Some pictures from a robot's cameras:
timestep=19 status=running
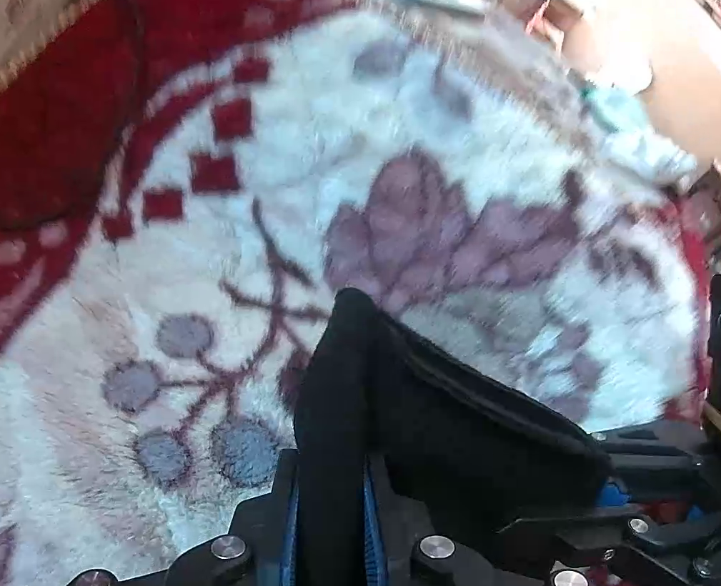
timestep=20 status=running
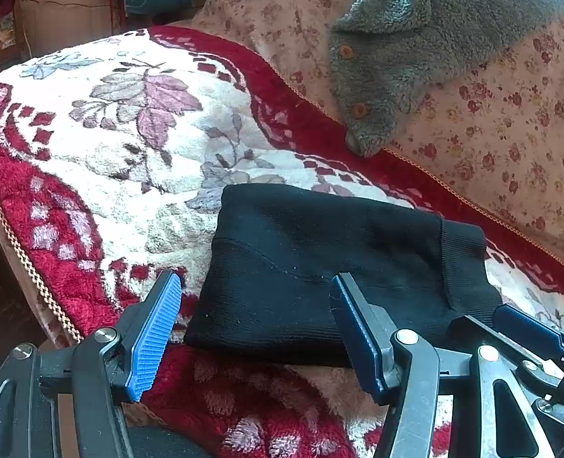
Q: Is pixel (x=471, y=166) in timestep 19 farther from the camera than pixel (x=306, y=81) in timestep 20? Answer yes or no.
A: no
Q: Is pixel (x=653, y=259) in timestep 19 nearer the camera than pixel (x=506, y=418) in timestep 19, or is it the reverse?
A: pixel (x=506, y=418) in timestep 19
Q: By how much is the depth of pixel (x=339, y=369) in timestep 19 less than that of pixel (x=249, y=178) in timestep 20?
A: 10.6 in
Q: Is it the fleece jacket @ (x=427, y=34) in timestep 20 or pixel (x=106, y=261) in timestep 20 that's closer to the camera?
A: pixel (x=106, y=261) in timestep 20
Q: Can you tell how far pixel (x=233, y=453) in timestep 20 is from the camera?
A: around 6.4 in
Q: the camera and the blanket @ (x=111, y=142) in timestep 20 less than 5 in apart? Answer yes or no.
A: no
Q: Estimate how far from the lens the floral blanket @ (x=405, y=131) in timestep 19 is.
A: around 8.6 in
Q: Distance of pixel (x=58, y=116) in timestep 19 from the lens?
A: around 7.4 in
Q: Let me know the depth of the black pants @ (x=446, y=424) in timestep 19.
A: around 4.7 in
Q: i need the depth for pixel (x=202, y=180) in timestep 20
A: around 14.4 in
